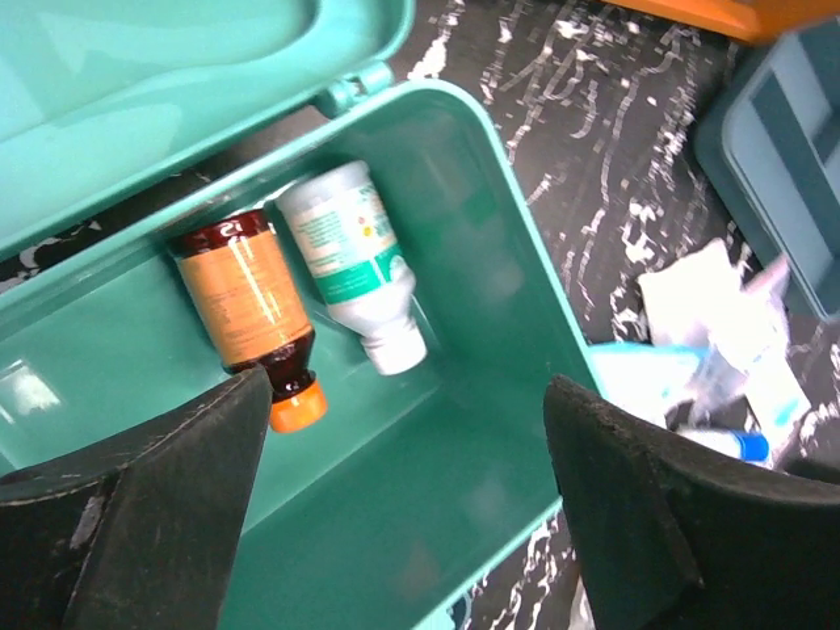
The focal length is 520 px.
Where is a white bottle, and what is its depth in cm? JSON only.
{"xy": [334, 213], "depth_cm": 22.2}
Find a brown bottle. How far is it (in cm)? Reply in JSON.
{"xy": [231, 263], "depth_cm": 20.7}
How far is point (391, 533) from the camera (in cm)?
21.6
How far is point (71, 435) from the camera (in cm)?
22.9
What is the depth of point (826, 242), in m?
0.445
